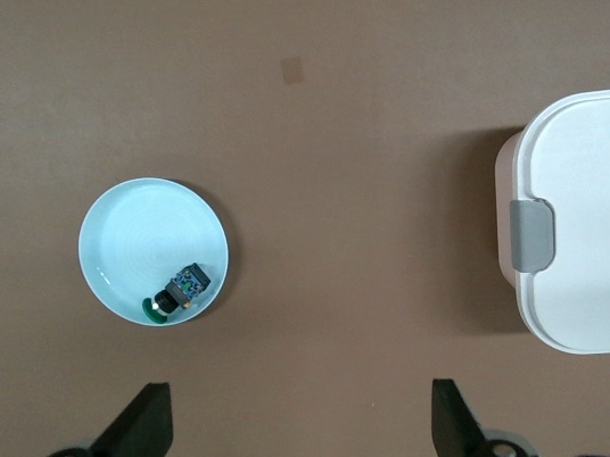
The gripper needs to line up with the light blue plate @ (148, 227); what side-to-side move does that take?
Answer:
I'd say 22.1 cm to the left.
what depth is the light blue plate at
Answer:
Depth: 55.1 cm.
